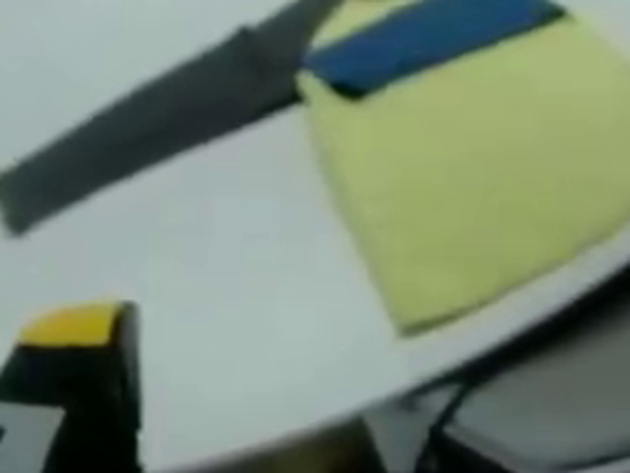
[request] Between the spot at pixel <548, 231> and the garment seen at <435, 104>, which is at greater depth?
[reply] the garment seen at <435, 104>
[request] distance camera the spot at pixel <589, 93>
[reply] 403 mm
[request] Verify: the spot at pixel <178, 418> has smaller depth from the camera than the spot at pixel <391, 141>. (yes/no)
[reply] yes
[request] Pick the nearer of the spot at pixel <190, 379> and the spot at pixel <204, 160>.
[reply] the spot at pixel <190, 379>
